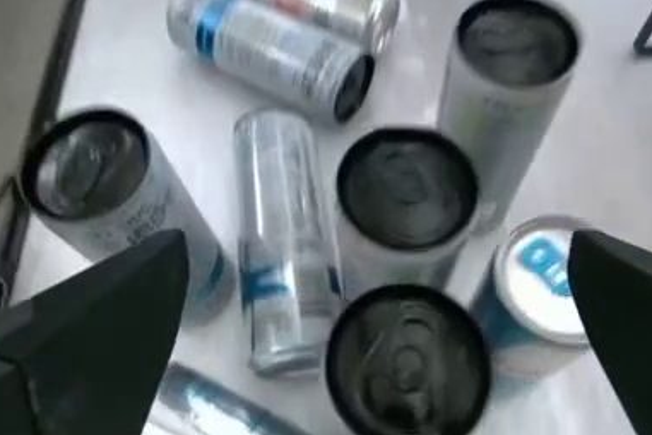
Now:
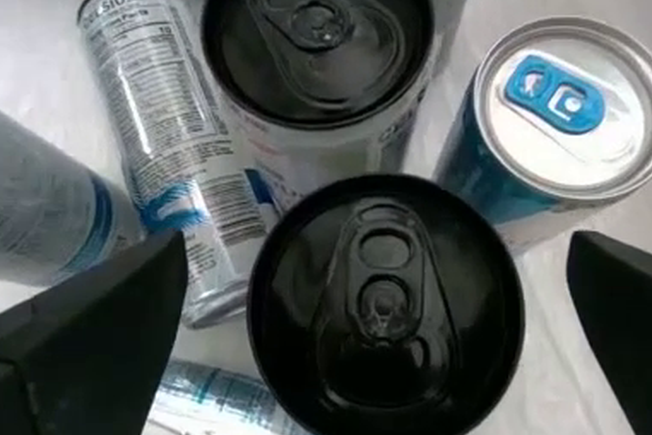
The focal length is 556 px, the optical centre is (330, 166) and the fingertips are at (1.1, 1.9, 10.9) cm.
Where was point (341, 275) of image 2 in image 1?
[388, 342]
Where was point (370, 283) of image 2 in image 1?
[403, 349]
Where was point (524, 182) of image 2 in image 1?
[520, 320]
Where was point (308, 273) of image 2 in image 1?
[363, 338]
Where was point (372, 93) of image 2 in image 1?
[431, 236]
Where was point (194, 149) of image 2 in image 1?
[295, 242]
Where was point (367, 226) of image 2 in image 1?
[408, 315]
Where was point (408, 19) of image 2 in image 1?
[464, 196]
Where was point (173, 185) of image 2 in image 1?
[274, 264]
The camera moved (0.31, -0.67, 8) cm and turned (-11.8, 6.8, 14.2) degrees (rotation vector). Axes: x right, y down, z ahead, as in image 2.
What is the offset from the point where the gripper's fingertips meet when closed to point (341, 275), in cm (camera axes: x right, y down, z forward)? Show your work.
Match in image 1: (388, 342)
Lens distortion: small
Without the rotation = (388, 342) rotated by (11.8, -6.8, -14.2) degrees = (347, 212)
Shift in y = 212 - 275 = -63 px
Pixels from centre = 212 - 166 = 46 px
Depth = (focal length * move down - pixels from centre * move ahead) / shift = (556 * (-0.67) - 46 * 8) / (-63) = (-372.52 - 368) / (-63) = -740.52 / (-63) = 11.8 cm
Right of the camera = (x - centre x) * depth / focal length = (341 - 330) * 11.8 / 556 = 0.2 cm
Down from the camera = (y - centre y) * depth / focal length = (275 - 166) * 11.8 / 556 = 2.3 cm
Offset = (right, down, depth) - fingertips = (0.2, 2.3, 11.8) - (1.1, 1.9, 10.9) = (-0.9, 0.4, 0.9) cm
Would the fingertips close on that exact spot? maybe
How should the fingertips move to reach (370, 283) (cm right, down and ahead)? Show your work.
Match in image 1: (403, 349)
Lens distortion: small
Without the rotation = (403, 349) rotated by (11.8, -6.8, -14.2) degrees = (362, 214)
Shift in y = 214 - 283 = -69 px
Pixels from centre = 214 - 166 = 48 px
Depth = (focal length * move down - pixels from centre * move ahead) / shift = (556 * (-0.67) - 48 * 8) / (-69) = (-372.52 - 384) / (-69) = -756.52 / (-69) = 11.0 cm
Right of the camera = (x - centre x) * depth / focal length = (370 - 330) * 11.0 / 556 = 0.8 cm
Down from the camera = (y - centre y) * depth / focal length = (283 - 166) * 11.0 / 556 = 2.3 cm
Offset = (right, down, depth) - fingertips = (0.8, 2.3, 11.0) - (1.1, 1.9, 10.9) = (-0.3, 0.4, 0.1) cm
Would the fingertips close on that exact spot? yes
